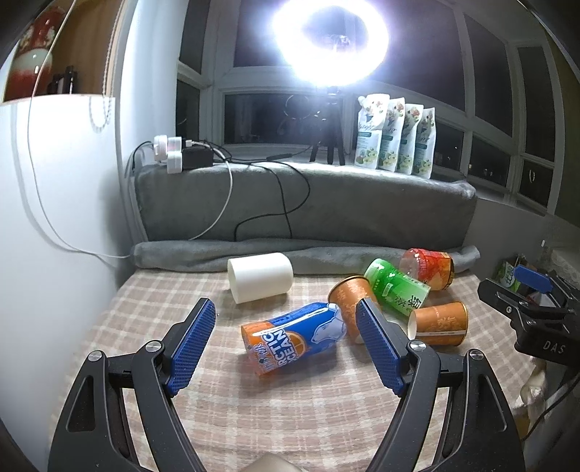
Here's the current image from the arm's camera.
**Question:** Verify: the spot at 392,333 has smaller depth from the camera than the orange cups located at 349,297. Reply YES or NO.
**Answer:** YES

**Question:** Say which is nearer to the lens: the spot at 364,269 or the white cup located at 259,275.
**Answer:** white cup located at 259,275

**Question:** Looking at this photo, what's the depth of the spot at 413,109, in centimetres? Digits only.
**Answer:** 49

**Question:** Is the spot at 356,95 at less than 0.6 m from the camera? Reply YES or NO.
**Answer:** NO

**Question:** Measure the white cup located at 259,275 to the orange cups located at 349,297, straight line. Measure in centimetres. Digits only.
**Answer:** 14

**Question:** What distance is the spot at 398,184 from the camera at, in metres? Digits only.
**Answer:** 0.41

